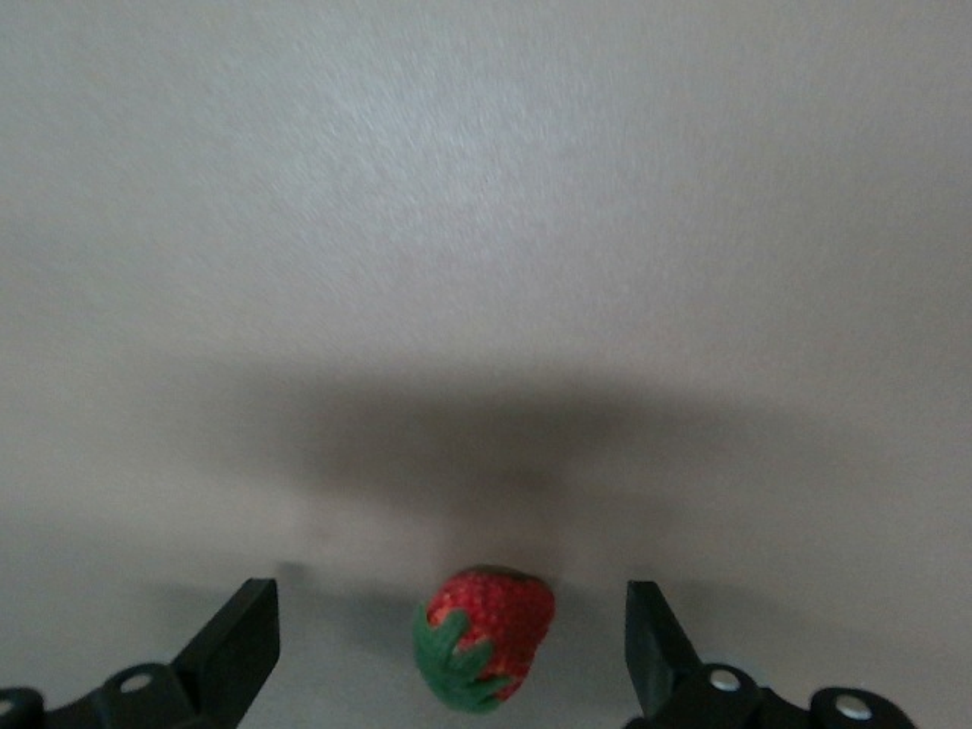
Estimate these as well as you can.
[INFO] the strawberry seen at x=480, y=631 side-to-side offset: 0.8cm right
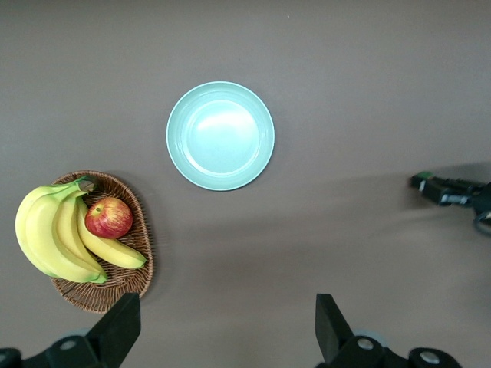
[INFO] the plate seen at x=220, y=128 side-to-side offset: 4.2cm left
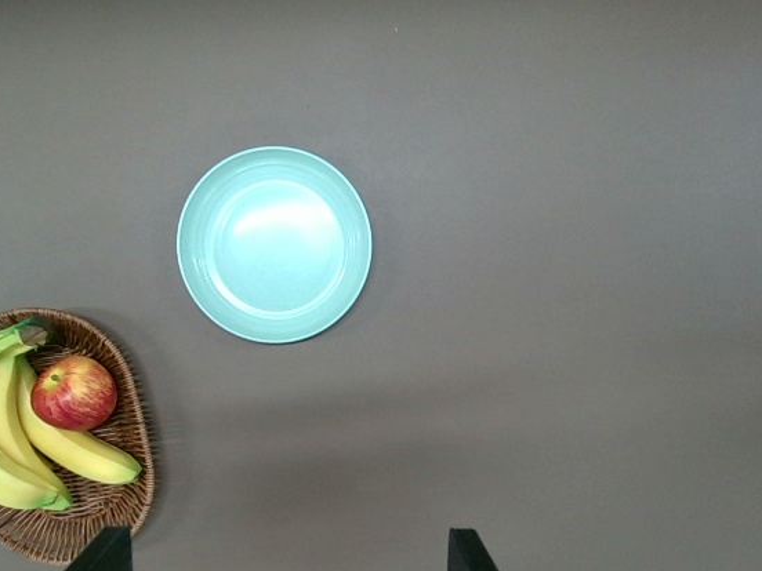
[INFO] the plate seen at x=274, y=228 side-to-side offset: 4.5cm left
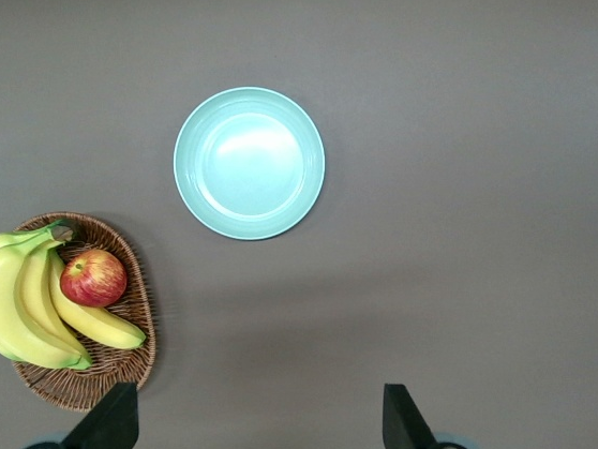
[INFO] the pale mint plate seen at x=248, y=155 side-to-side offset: 4.5cm left
